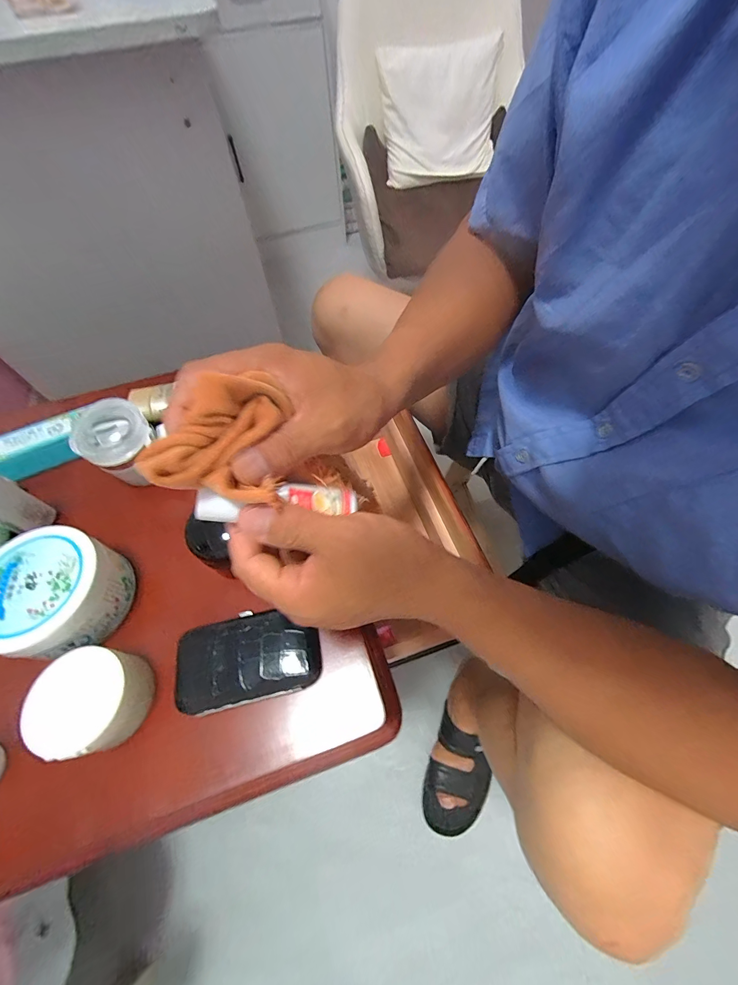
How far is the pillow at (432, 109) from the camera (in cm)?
86.0
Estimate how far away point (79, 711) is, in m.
0.241
